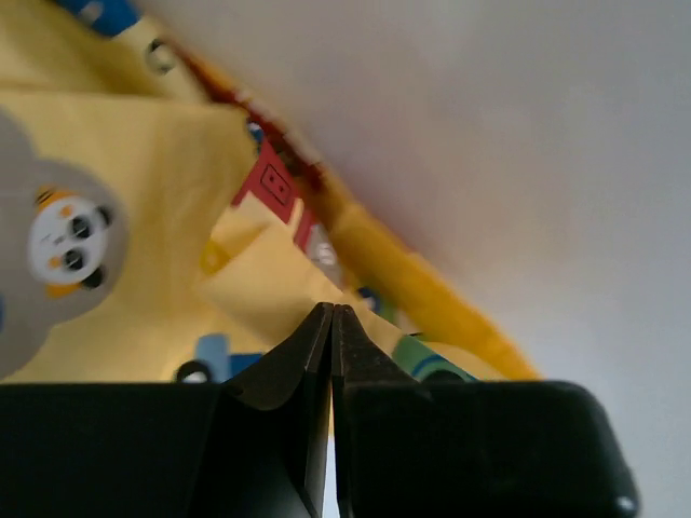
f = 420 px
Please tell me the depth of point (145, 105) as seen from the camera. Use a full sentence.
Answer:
Seen from the camera, point (145, 105) lies at a depth of 6 in.
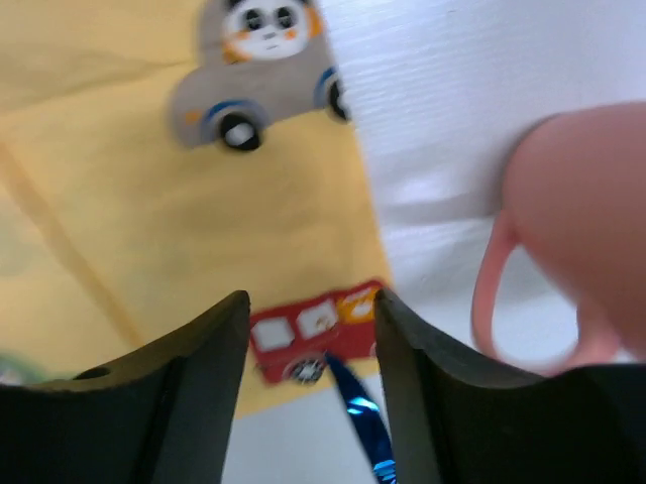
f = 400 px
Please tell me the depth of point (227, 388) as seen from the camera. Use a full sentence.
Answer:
Seen from the camera, point (227, 388) lies at a depth of 4 in.
